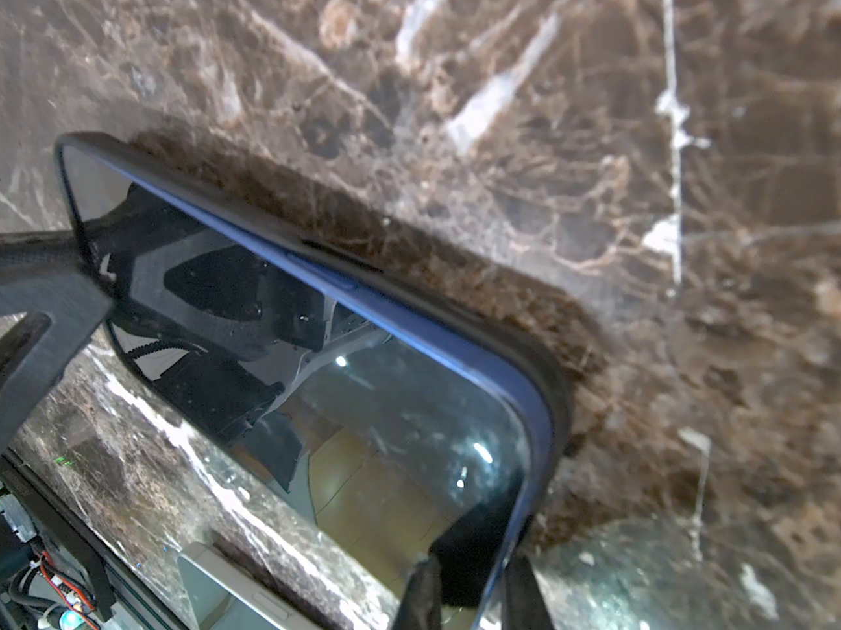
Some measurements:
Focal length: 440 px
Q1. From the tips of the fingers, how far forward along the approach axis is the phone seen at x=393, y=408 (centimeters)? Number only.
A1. 1.4

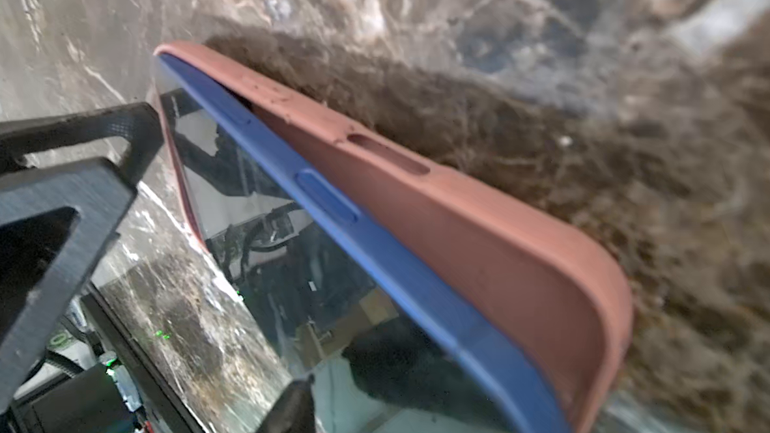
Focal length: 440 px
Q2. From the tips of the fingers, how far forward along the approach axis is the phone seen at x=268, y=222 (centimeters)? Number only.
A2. 2.3

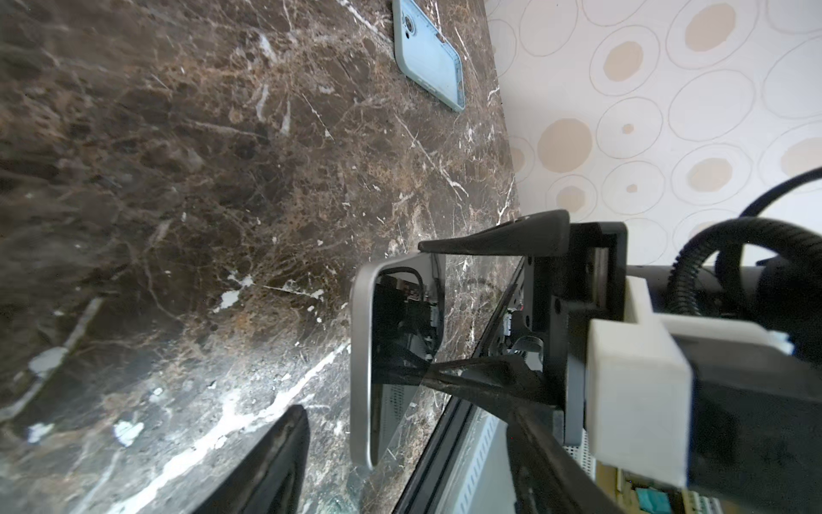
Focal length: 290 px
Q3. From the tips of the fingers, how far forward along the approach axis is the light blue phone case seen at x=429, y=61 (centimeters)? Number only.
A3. 35.0

